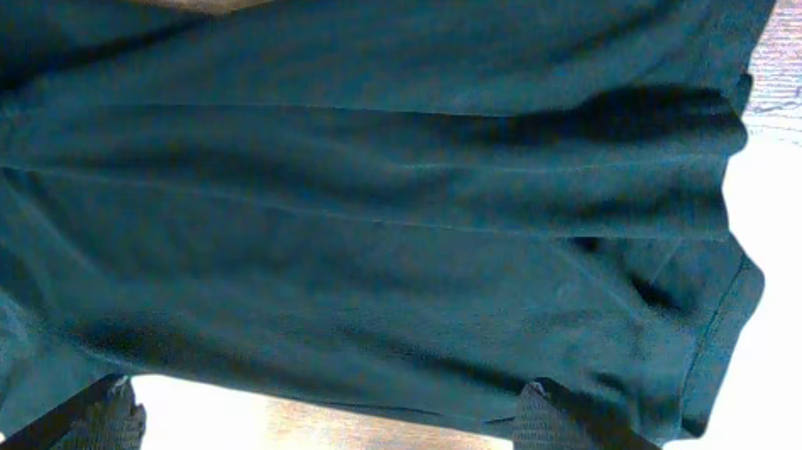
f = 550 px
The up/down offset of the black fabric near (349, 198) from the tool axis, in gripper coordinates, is 60mm down.
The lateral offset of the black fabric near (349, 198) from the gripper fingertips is 12mm right.
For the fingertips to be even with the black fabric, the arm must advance 222mm.
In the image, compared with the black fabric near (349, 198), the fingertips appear lower.
